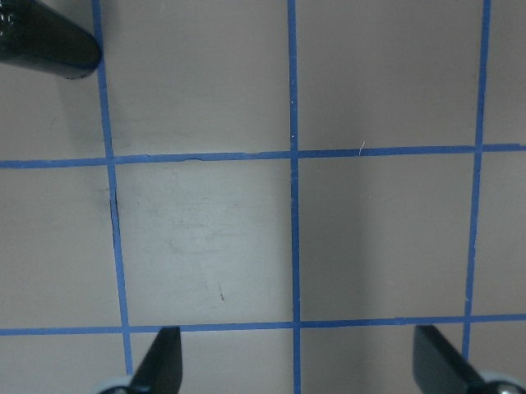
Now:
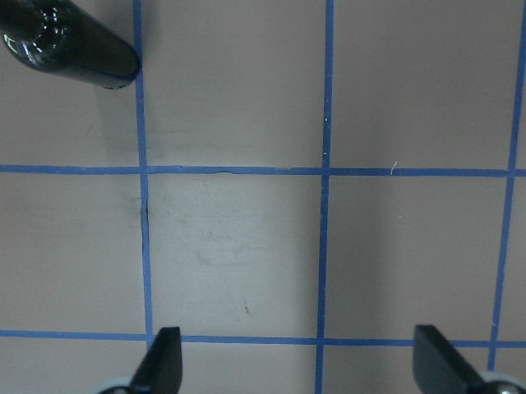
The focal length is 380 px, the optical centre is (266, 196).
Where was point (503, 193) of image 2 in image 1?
[471, 169]
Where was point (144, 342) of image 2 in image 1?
[120, 335]
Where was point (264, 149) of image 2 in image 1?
[231, 135]
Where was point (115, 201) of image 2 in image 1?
[83, 193]
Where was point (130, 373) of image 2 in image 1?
[108, 366]
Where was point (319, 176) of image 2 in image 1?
[288, 160]
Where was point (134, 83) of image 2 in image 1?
[96, 72]
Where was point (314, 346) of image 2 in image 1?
[291, 330]
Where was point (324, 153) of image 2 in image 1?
[292, 136]
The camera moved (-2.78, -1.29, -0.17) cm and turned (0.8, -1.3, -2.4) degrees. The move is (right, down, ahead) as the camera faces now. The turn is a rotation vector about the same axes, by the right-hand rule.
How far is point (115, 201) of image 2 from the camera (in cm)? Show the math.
Match in image 1: (83, 193)
Lens distortion: small
Without the rotation = (83, 193) rotated by (-0.8, 1.3, 2.4) degrees = (94, 191)
Disparity in x = 94 - 115 = -21 px
Pixels from centre = 94 - 266 = -172 px
Depth = (focal length * move right - pixels from centre * move ahead) / disparity = (380 * (-2.78) - (-172) * (-0.17)) / (-21) = (-1056.4 - 29.24) / (-21) = -1085.64 / (-21) = 51.7 cm
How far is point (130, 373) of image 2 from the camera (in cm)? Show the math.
Match in image 1: (108, 366)
Lens distortion: small
Without the rotation = (108, 366) rotated by (-0.8, 1.3, 2.4) degrees = (110, 364)
Disparity in x = 110 - 130 = -20 px
Pixels from centre = 110 - 266 = -156 px
Depth = (focal length * move right - pixels from centre * move ahead) / disparity = (380 * (-2.78) - (-156) * (-0.17)) / (-20) = (-1056.4 - 26.52) / (-20) = -1082.92 / (-20) = 54.1 cm
